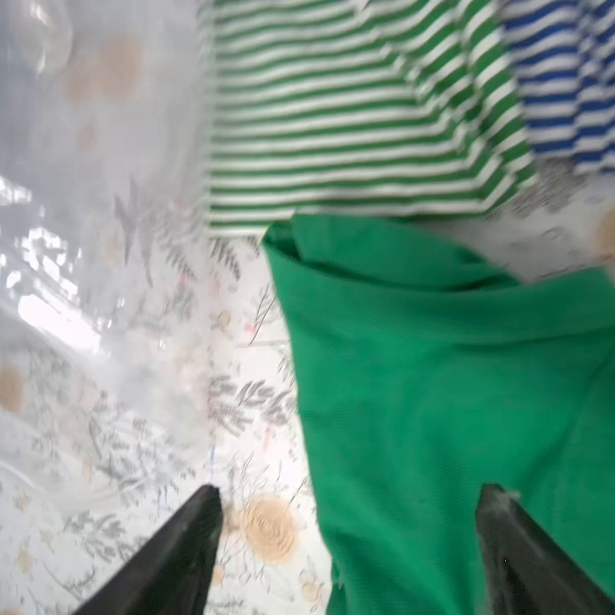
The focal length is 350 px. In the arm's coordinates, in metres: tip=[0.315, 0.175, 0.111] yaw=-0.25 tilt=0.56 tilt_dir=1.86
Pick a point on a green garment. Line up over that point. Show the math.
Green garment: pixel (468, 376)
Where the gripper would land: (402, 416)
Gap right in the picture ≈ 0.031 m
Gap up in the picture ≈ 0.022 m
Picture right, in the arm's axes = (cos(yaw), sin(yaw)) = (cos(-0.25), sin(-0.25)) = (0.969, -0.247)
Picture up, in the arm's axes = (-sin(yaw), cos(yaw)) = (0.247, 0.969)
Move = gap right · picture right + gap up · picture up = 0.031 · (0.969, -0.247) + 0.022 · (0.247, 0.969) = (0.035, 0.014) m
Goal = tip + move = (0.315, 0.175) + (0.035, 0.014) = (0.350, 0.189) m
Length of the move = √(0.035² + 0.014²) = 0.038 m
Lined up to begin with (within 0.02 m)? 0.038 ≥ 0.02, so no
